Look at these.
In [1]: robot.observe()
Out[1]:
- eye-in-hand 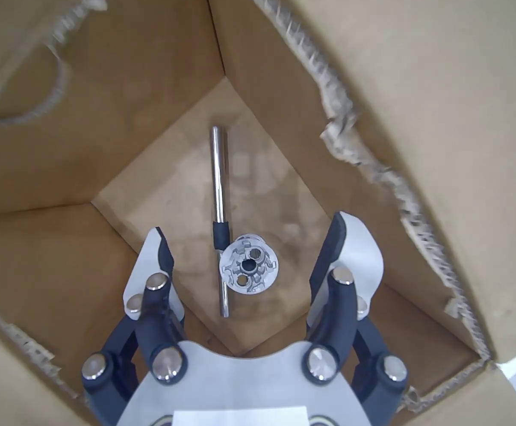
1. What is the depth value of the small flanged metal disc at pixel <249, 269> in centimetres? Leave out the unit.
21.5
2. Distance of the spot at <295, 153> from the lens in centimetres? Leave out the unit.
21.0
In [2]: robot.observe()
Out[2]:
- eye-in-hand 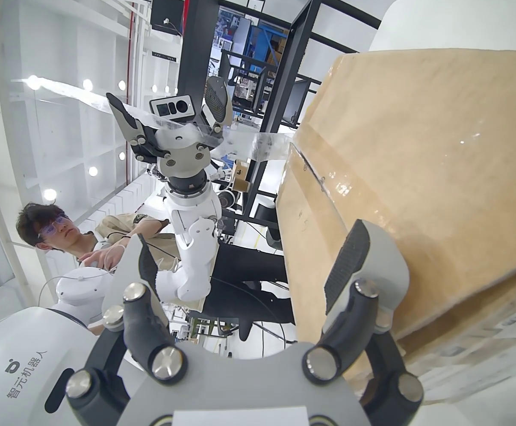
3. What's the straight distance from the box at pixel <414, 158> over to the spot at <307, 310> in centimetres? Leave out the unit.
14.9
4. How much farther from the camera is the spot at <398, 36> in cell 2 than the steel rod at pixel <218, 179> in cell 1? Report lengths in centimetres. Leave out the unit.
13.8
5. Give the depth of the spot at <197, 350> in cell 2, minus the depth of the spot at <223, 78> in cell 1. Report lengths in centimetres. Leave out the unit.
-17.1
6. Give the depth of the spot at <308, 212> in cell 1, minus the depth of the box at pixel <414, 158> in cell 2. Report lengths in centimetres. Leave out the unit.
15.1
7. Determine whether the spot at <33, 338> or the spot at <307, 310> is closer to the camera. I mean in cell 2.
spot at <307, 310>
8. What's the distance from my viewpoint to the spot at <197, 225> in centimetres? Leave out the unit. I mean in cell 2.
37.8
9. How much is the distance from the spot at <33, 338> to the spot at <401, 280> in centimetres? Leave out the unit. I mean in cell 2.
51.8
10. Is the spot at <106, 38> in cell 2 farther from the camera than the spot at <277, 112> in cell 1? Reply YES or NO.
YES
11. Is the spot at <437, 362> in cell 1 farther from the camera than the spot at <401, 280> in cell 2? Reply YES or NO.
YES
